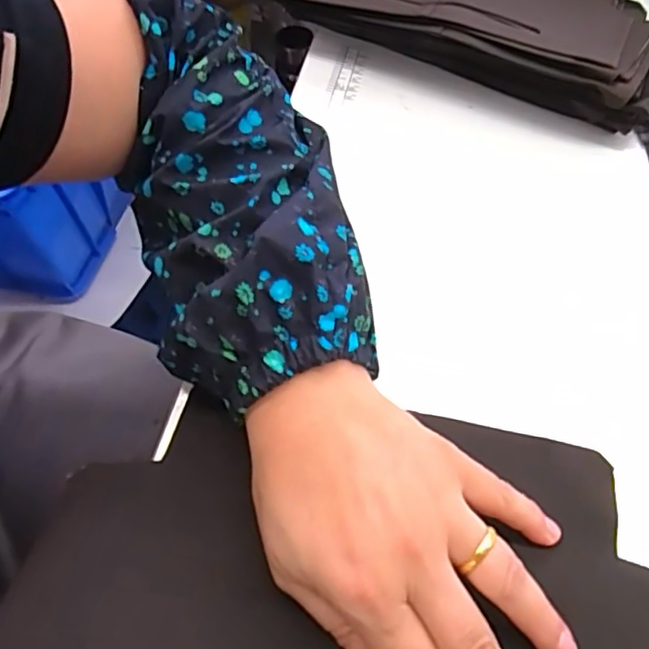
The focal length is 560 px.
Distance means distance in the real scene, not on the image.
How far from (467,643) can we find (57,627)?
16.0cm

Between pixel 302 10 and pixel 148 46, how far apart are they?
0.535 feet

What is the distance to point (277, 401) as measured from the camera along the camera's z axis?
25.4 centimetres

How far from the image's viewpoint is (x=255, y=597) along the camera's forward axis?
0.260m

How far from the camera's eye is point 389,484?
234 mm

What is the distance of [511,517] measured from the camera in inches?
10.03

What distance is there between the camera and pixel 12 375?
0.456m

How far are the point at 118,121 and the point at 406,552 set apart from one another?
241 millimetres

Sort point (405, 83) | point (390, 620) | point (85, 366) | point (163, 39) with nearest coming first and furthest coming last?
point (390, 620) → point (163, 39) → point (405, 83) → point (85, 366)

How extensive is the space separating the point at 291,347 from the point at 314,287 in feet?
0.092

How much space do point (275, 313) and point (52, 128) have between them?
13.3 cm

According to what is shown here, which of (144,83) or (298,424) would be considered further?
(144,83)

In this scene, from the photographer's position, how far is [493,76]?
1.236 ft

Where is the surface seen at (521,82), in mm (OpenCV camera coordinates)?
(141, -174, 368)

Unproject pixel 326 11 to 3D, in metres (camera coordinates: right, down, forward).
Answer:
(0.001, -0.228, 0.386)

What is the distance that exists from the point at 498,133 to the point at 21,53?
0.984 ft

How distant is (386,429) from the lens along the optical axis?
0.248 metres

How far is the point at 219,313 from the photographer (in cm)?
25.3

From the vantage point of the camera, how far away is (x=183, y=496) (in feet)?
0.943

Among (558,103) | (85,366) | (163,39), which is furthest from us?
(85,366)

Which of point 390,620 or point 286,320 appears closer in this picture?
point 390,620

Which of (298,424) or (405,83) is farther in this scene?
(405,83)

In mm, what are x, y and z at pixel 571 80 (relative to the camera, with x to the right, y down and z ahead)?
(167, -165, 343)
